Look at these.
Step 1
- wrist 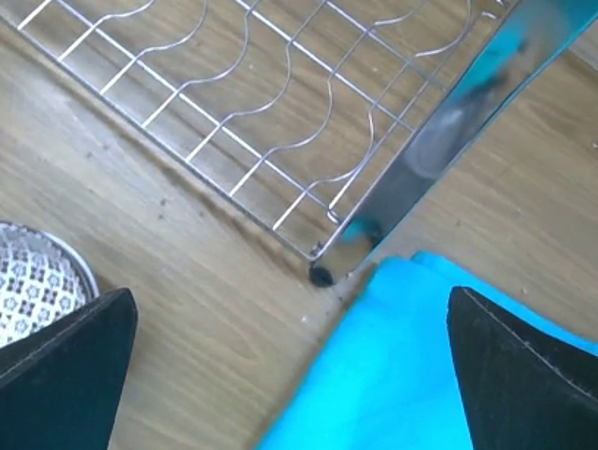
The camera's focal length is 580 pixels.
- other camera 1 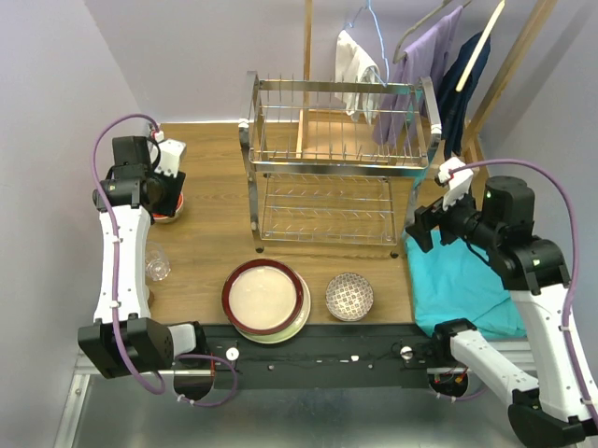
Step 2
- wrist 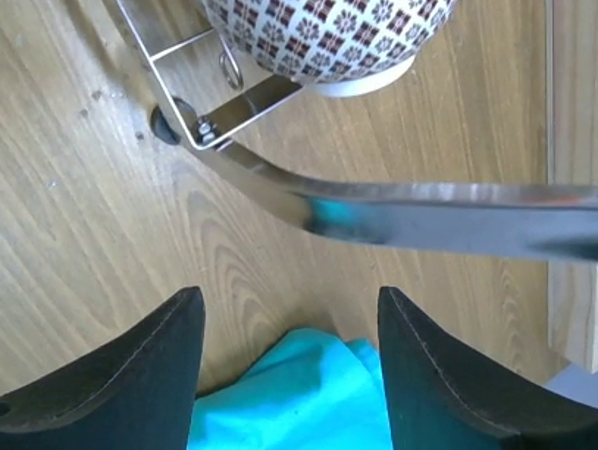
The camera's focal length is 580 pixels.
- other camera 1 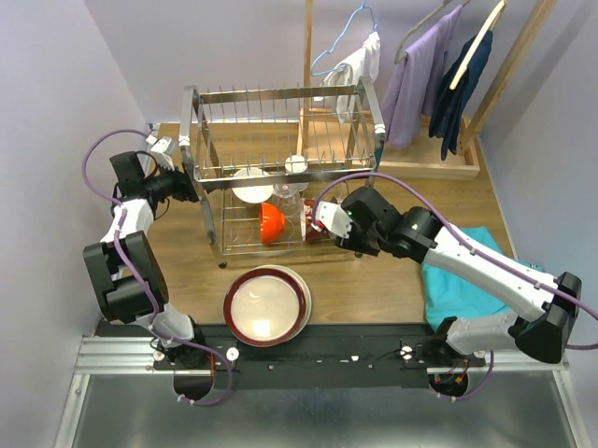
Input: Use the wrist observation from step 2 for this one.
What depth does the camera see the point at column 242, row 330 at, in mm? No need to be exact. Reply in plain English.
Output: I'd say 384 millimetres.
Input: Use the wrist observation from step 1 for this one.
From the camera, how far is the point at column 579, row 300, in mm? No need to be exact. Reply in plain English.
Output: It's roughly 437 millimetres from the lens.
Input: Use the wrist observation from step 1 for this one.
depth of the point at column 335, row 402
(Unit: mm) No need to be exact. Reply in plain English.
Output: The camera is 380 millimetres from the point at column 335, row 402.
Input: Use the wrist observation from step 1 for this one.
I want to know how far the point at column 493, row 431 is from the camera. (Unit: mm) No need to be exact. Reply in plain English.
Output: Looks like 112 millimetres.
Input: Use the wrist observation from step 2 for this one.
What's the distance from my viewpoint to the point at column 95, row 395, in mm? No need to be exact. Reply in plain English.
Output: 82 millimetres from the camera.
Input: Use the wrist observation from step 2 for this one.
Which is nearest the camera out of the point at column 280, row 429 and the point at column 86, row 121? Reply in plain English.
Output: The point at column 86, row 121 is in front.
